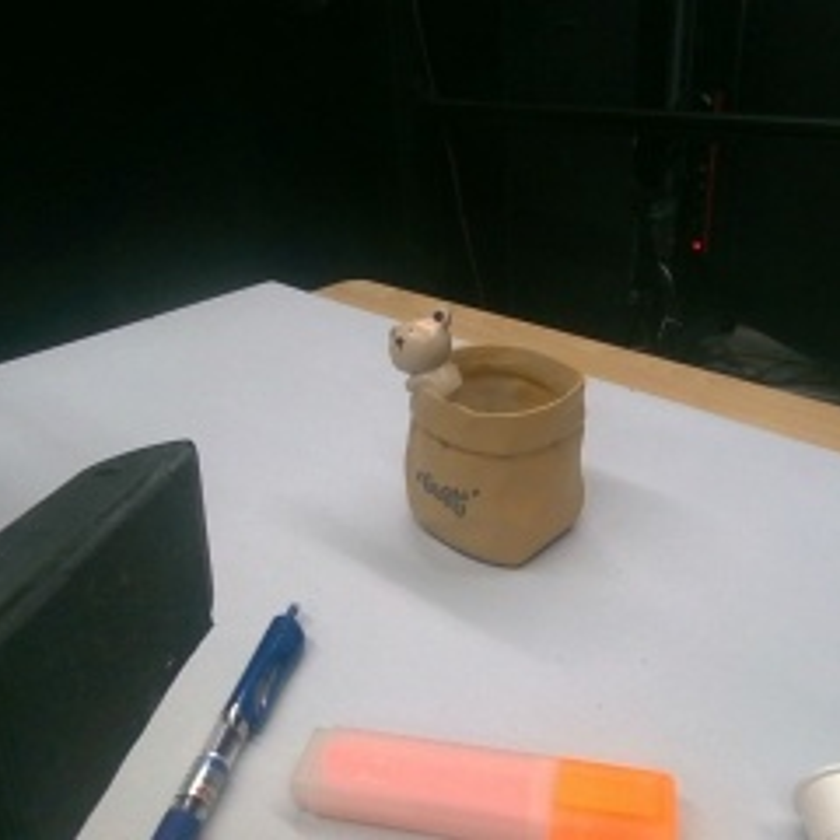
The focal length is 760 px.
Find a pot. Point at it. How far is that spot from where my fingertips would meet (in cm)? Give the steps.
Where the fingertips would meet: at (537, 464), depth ≈ 11.2 cm
Pot: at (495, 453), depth ≈ 30.9 cm
Forward = object depth − fingertip depth = 30.9 − 11.2 = 19.7 cm
Right of the fingertips ≈ -0.1 cm
Down from the fingertips ≈ 0.7 cm
Total distance = √(forward² + right² + down²) = √(19.7² + (-0.1)² + 0.7²) = 19.7 cm
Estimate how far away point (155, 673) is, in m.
0.077
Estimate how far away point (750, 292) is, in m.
2.021
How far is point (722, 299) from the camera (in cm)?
210.4
